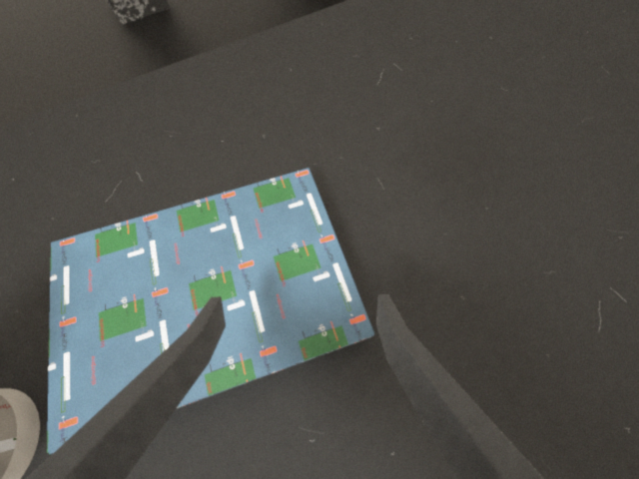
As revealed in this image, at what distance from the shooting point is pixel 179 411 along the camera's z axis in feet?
0.614

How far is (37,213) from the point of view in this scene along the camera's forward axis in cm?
24.5

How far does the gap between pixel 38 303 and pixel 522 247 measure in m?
0.366

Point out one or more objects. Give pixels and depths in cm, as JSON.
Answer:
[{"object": "book", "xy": [173, 275], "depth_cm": 19.5}]

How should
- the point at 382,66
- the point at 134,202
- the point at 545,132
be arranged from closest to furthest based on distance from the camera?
the point at 134,202, the point at 545,132, the point at 382,66

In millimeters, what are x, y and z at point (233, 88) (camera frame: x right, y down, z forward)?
(-88, -154, 297)

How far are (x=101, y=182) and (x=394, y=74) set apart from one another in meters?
0.297

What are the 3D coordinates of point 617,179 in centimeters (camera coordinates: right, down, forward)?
(25.4, -5.1, 24.9)

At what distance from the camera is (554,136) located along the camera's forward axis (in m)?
0.268

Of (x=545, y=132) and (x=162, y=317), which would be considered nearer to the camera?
(x=162, y=317)

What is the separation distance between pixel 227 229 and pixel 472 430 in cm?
17.8

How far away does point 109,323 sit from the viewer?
18.4cm

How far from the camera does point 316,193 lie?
0.219 m

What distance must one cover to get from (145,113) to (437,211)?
289 millimetres

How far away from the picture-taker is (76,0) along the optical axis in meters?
1.925

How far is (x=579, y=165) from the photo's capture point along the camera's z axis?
10.05 inches

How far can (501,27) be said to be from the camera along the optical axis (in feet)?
1.076

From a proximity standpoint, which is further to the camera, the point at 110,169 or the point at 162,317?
the point at 110,169
